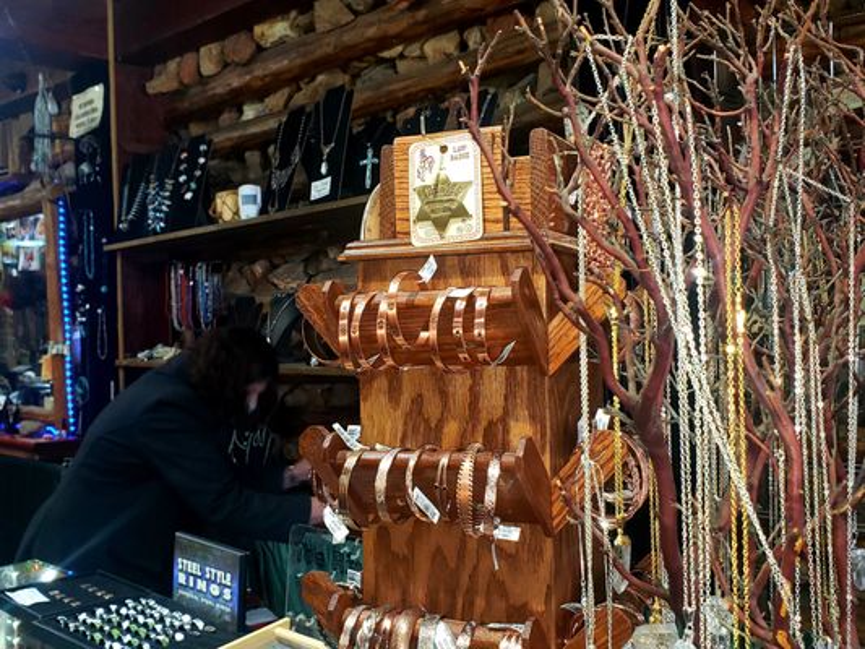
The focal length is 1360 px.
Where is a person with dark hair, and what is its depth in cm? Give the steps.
Location: (171, 468)
Edges: (60, 565), (275, 373)
Apparent size = sqrt((275 - 60)**2 + (565 - 373)**2) = 288 px
True size ~ 70.1 cm
Distance = focal length * true size / apparent size = 1360 * 70.1 / 288 = 331.0 cm
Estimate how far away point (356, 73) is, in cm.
405.6
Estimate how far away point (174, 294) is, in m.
4.489
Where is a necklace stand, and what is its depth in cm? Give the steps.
Location: (328, 145)
Edges: (318, 202), (338, 88)
Apparent size = sqrt((338 - 318)**2 + (202 - 88)**2) = 116 px
True size ~ 32.1 cm
Distance = focal length * true size / apparent size = 1360 * 32.1 / 116 = 376.3 cm
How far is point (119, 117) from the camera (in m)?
4.549
